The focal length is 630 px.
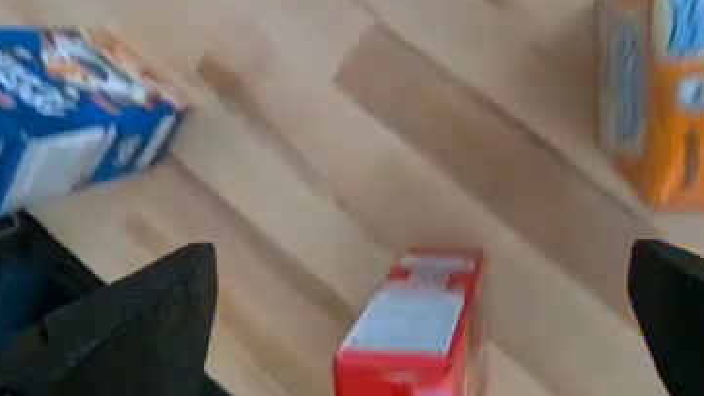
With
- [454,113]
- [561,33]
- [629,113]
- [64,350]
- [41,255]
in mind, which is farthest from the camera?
[41,255]

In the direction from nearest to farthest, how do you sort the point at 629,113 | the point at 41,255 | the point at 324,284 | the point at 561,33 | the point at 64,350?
1. the point at 64,350
2. the point at 629,113
3. the point at 561,33
4. the point at 324,284
5. the point at 41,255

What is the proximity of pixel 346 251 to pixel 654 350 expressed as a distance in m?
0.25

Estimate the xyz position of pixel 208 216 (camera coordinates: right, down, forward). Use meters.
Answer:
(-0.080, 0.010, 0.359)

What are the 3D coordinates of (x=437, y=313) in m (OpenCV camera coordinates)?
(0.033, 0.044, 0.248)

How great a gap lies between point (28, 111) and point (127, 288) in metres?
0.19

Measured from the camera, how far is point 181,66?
34.3 centimetres

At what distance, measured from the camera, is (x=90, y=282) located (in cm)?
39.2

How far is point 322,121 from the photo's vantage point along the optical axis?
0.33m

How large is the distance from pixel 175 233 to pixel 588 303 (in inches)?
8.95

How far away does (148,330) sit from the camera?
83mm

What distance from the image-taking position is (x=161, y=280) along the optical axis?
0.09 m

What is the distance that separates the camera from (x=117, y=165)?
30.8 cm

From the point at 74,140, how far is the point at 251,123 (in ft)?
0.33

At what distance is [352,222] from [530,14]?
13.7 cm

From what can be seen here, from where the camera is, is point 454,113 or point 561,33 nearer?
point 561,33

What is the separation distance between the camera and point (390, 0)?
0.30m

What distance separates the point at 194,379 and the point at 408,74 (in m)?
0.23

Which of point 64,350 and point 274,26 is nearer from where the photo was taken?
point 64,350

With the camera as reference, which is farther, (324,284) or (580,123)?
(324,284)

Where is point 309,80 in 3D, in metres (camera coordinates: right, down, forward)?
(-0.022, -0.061, 0.324)

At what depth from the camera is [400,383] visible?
21.1 centimetres

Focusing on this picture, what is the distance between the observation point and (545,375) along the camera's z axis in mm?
325
